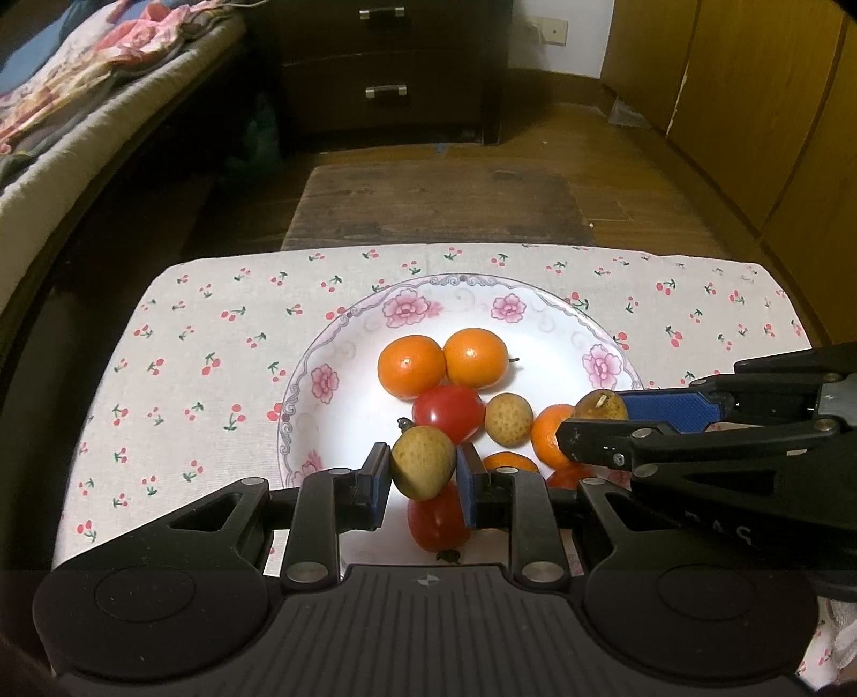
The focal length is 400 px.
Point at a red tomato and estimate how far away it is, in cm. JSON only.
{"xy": [449, 413], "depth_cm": 18.8}
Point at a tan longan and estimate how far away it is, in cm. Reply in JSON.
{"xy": [423, 461], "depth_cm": 14.4}
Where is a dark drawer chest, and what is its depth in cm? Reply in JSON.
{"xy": [386, 70], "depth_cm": 71.1}
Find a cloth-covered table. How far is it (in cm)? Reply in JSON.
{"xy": [188, 349], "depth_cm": 24.4}
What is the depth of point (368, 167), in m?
0.39
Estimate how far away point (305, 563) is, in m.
0.06
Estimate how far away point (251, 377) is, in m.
0.23
